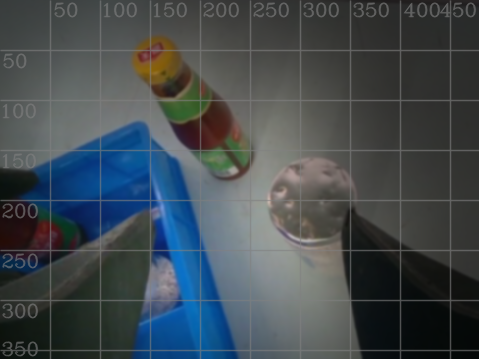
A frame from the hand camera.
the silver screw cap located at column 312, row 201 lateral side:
Right
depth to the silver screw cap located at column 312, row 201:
27.1 cm
